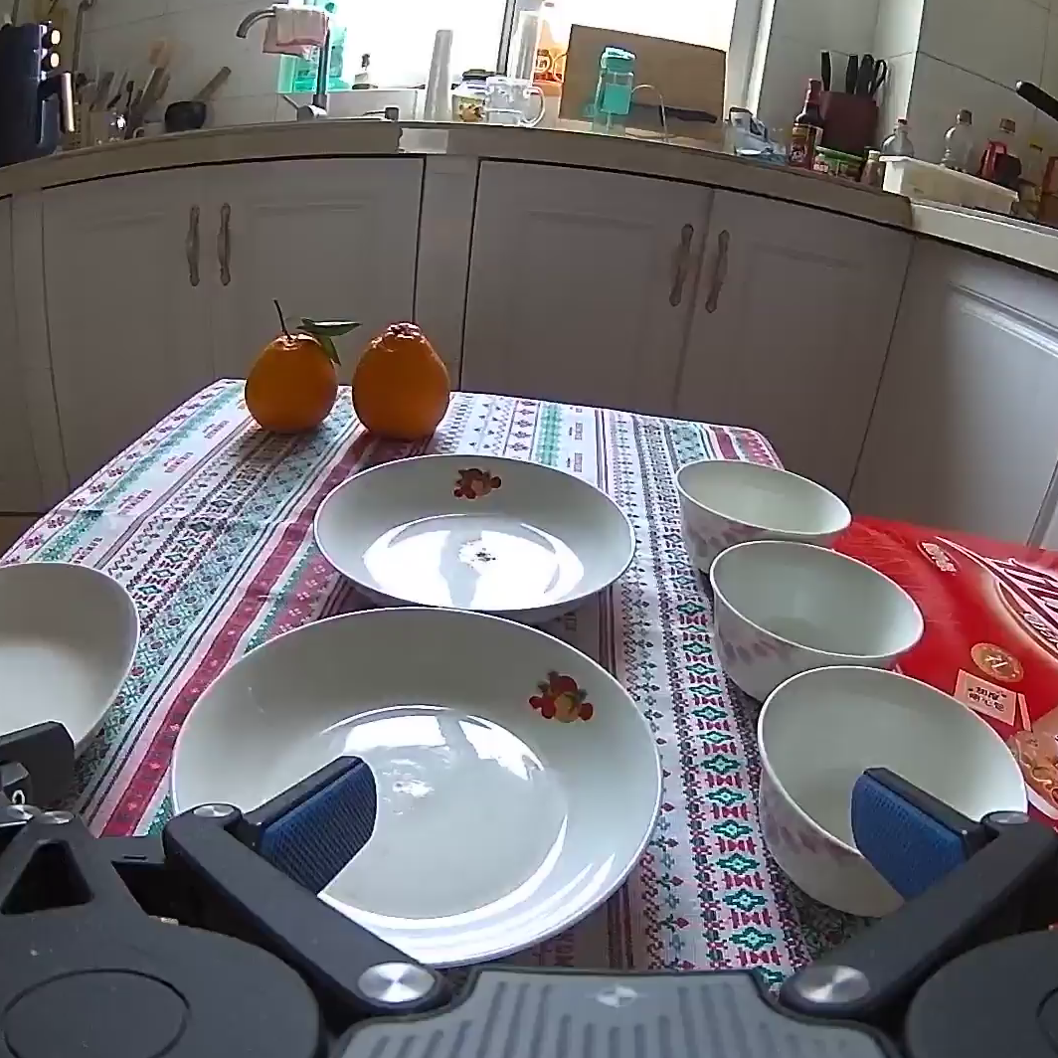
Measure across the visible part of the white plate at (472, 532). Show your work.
True size ≈ 18.2 cm
Edges: (318, 512), (632, 555)
Size in pixels = √((632 - 318)² + (555 - 512)²) = 317 px
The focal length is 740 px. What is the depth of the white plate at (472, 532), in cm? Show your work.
Depth = focal length · true size / size in pixels = 740 · 18.2 / 317 = 42.5 cm
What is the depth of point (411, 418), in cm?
55.8
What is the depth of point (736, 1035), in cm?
5.0
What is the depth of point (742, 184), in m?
1.045
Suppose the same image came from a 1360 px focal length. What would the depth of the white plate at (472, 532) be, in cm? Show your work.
Depth = focal length · true size / size in pixels = 1360 · 18.2 / 317 = 78.1 cm
